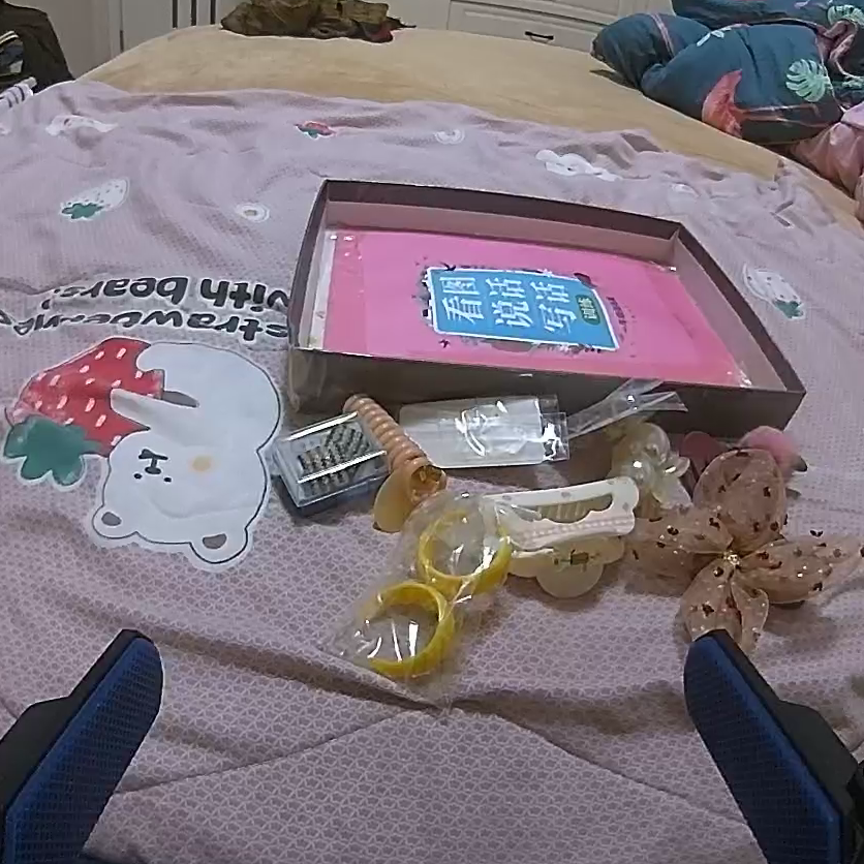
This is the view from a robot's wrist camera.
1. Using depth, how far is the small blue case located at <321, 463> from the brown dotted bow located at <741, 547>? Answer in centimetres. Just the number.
19.5
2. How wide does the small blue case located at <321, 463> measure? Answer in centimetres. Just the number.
4.9
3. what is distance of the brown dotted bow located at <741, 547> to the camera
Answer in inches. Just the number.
10.5
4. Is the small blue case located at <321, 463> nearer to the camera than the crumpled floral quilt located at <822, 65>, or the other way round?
small blue case
